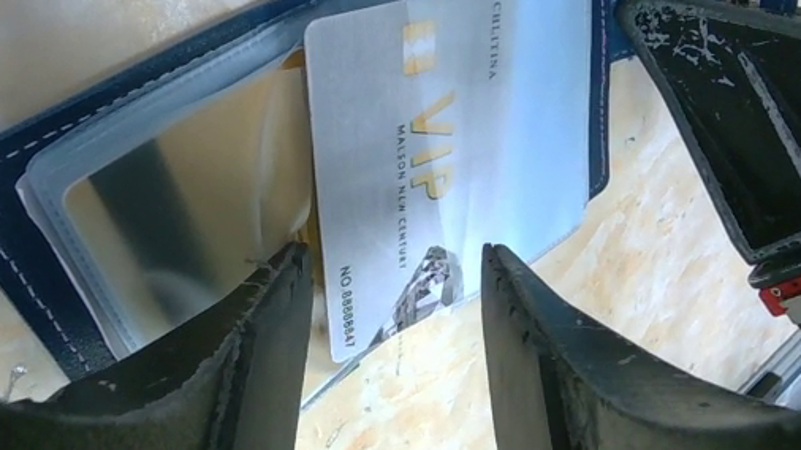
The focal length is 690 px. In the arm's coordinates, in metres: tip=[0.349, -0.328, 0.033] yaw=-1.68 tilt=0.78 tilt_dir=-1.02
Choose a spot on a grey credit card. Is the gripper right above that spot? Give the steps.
Grey credit card: pixel (412, 61)
Where the gripper would land: (369, 245)
Gap right in the picture ≈ 0.011 m
Gap up in the picture ≈ 0.041 m
Picture right, in the arm's axes = (cos(yaw), sin(yaw)) = (cos(-1.68), sin(-1.68)) = (-0.109, -0.994)
Picture up, in the arm's axes = (-sin(yaw), cos(yaw)) = (0.994, -0.109)
Move = gap right × picture right + gap up × picture up = 0.011 × (-0.109, -0.994) + 0.041 × (0.994, -0.109) = (0.040, -0.015) m
Goal = tip + move = (0.349, -0.328) + (0.040, -0.015) = (0.389, -0.343) m
Distance to move = √(0.040² + (-0.015)²) = 0.043 m
Lined up (within 0.02 m)? 0.043 ≥ 0.02, so no
